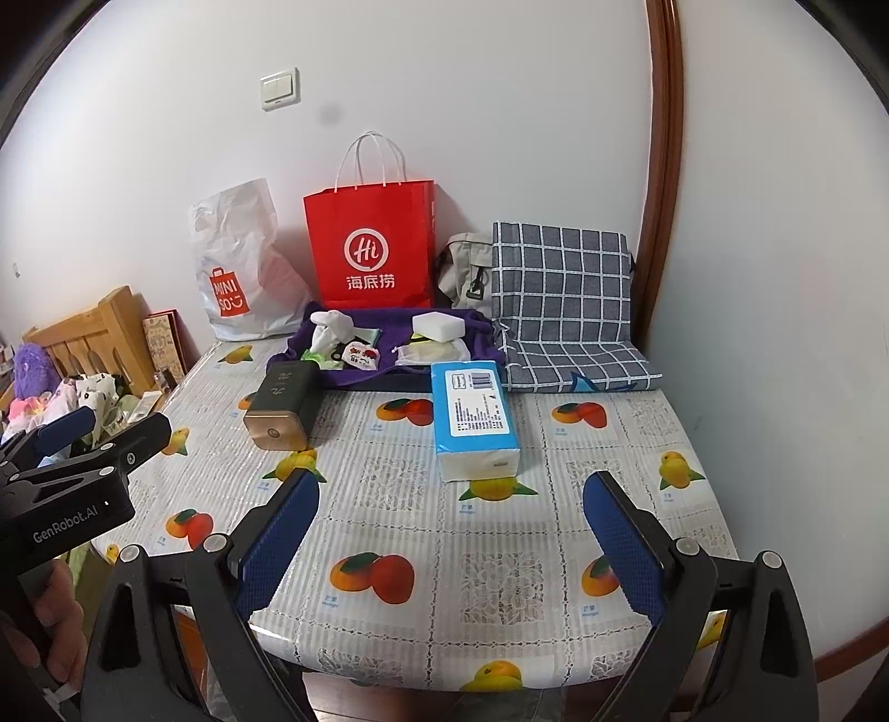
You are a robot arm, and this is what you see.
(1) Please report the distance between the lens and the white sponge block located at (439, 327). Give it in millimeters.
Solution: Along the camera's viewing axis, the white sponge block located at (439, 327) is 529 millimeters out.
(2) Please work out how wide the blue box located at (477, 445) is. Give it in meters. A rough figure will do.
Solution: Measured across, the blue box located at (477, 445) comes to 0.09 meters.
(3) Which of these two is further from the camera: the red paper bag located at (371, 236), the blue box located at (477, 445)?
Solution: Between the red paper bag located at (371, 236) and the blue box located at (477, 445), the object deeper in the scene is the red paper bag.
